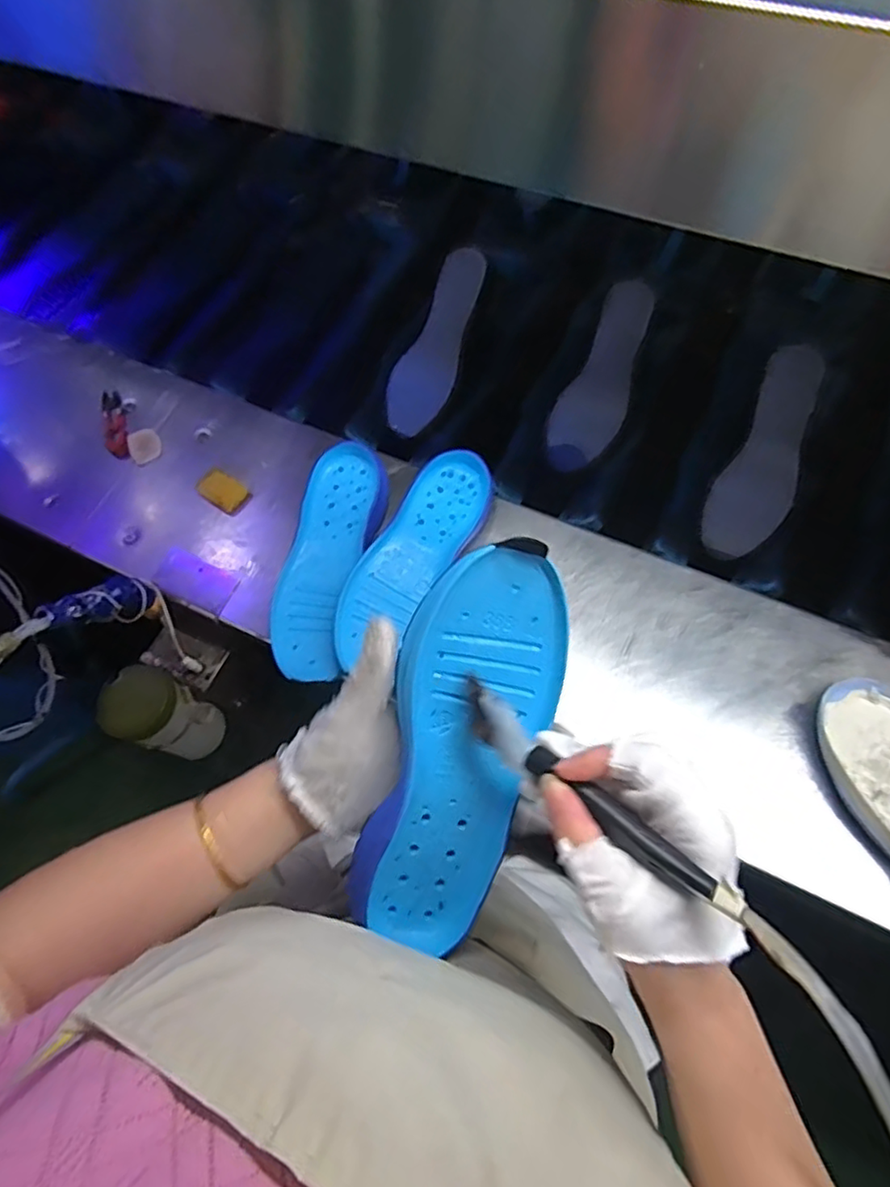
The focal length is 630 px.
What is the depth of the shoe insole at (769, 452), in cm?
64.7
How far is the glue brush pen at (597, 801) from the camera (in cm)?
30.7
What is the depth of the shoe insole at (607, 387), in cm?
70.6
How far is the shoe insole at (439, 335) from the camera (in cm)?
74.0
